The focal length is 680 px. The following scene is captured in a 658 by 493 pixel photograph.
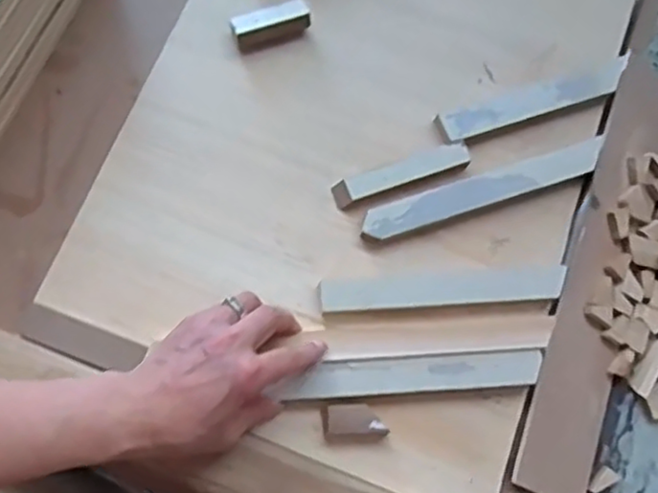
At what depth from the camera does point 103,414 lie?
45.3cm

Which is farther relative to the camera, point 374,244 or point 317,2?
point 317,2

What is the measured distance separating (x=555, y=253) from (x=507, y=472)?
195 millimetres

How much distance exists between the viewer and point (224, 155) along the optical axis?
24.66 inches

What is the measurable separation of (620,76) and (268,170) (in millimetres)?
358

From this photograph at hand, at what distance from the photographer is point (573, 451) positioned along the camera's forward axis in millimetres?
605

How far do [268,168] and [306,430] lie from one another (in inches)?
9.25

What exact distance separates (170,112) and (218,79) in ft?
0.19

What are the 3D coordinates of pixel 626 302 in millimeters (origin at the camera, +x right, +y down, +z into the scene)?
(275, 51, 646)

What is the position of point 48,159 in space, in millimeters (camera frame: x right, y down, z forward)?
(-267, -83, 625)

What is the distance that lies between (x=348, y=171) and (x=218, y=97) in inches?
5.76

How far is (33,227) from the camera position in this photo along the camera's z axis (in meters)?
0.61

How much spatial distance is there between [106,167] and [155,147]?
0.160 feet

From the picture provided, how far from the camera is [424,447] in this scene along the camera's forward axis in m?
0.57

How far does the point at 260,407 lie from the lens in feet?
1.74

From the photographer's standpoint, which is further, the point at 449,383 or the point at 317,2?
the point at 317,2

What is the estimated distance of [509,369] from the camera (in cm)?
58.3

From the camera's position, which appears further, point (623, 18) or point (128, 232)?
point (623, 18)

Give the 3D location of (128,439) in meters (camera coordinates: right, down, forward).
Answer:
(-0.136, 0.132, 0.457)

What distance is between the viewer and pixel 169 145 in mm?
629

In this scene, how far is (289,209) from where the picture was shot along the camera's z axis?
611 millimetres
